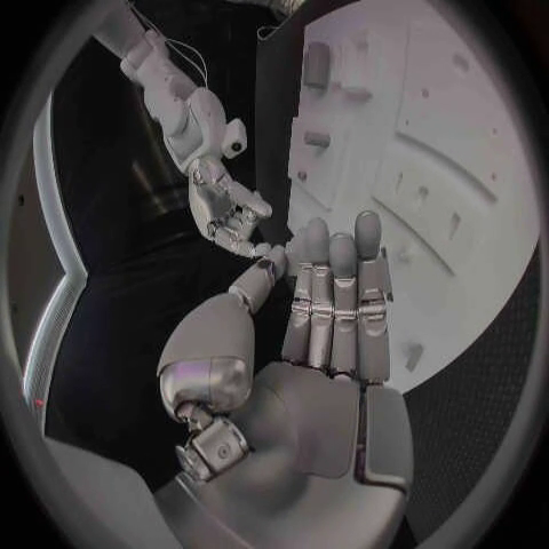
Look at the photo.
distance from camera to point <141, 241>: 1.119 m
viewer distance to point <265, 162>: 0.485 m
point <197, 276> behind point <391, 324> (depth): 0.832 m
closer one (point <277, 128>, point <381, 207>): point <381, 207>
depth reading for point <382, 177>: 0.134 m
